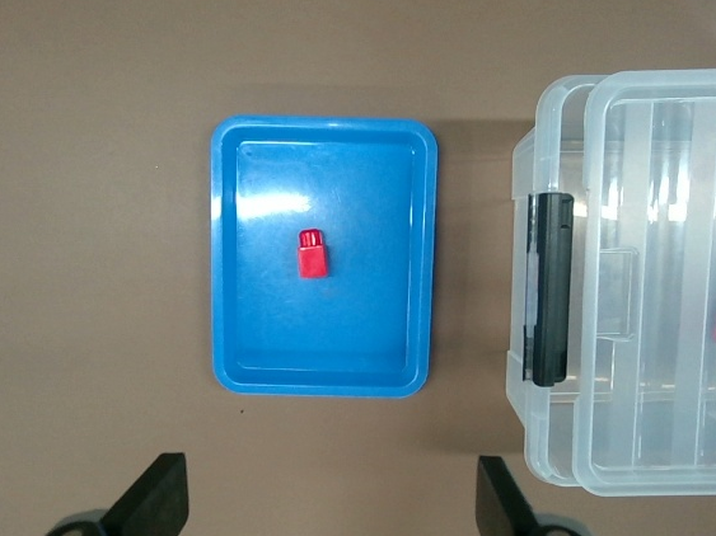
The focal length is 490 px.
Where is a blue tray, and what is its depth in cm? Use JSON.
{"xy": [346, 332], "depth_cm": 62.6}
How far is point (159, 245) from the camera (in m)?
0.610
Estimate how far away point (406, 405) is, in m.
0.639
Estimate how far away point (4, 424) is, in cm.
63.8
